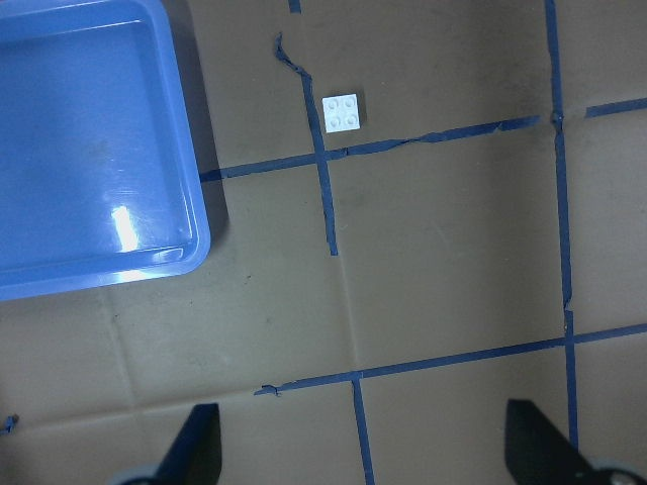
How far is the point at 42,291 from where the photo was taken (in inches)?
17.94

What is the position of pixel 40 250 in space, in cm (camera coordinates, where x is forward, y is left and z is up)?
(47.6, 29.5, -1.1)

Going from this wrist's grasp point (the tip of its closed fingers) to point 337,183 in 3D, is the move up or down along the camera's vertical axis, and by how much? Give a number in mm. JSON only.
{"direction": "up", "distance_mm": 117}

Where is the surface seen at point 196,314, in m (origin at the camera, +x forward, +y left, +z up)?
(0.496, 0.141, -0.080)

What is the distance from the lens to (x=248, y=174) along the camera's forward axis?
46.8 cm

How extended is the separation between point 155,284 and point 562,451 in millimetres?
444

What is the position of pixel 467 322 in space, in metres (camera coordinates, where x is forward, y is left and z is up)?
(0.508, -0.150, -0.091)

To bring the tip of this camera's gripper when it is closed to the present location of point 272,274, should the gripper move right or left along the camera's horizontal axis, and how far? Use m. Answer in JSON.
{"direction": "left", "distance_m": 0.071}

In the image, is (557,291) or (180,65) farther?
(557,291)

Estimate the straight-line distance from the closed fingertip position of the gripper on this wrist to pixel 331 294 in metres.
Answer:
0.337

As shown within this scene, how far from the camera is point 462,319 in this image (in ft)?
1.663

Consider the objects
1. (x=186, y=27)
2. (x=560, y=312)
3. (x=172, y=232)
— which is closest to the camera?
(x=186, y=27)

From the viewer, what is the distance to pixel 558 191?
48.1 cm

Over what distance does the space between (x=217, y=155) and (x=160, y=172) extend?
60mm

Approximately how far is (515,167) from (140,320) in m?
0.422

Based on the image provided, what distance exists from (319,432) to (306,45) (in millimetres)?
413

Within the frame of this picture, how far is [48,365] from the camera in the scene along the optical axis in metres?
0.503

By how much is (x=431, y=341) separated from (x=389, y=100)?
0.848 ft

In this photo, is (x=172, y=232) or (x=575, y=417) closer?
(x=172, y=232)

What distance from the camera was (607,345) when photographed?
0.518 meters

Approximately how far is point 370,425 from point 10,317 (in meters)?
0.406

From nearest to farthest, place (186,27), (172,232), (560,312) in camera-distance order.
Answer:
(186,27) → (172,232) → (560,312)

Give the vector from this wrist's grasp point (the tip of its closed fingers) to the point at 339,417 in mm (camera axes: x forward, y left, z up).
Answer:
(367, 0, -142)

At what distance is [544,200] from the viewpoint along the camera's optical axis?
18.99 inches

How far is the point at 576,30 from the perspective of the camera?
0.449m

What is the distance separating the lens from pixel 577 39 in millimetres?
451
